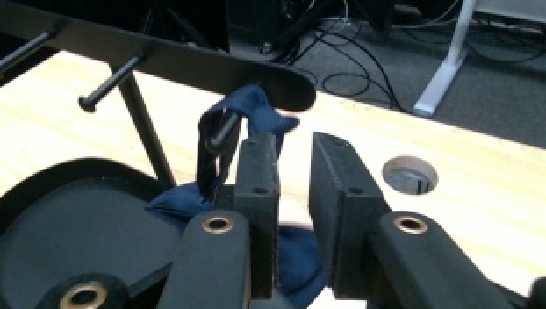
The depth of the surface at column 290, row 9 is 1.704 m.
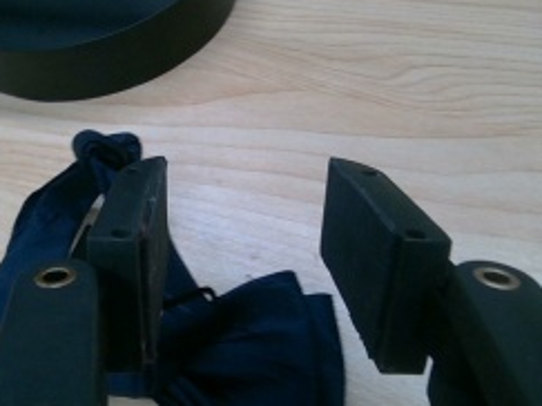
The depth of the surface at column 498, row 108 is 0.194 m.
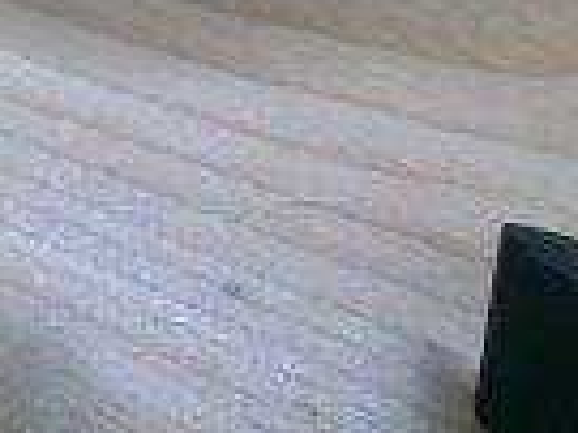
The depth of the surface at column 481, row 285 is 0.119 m.
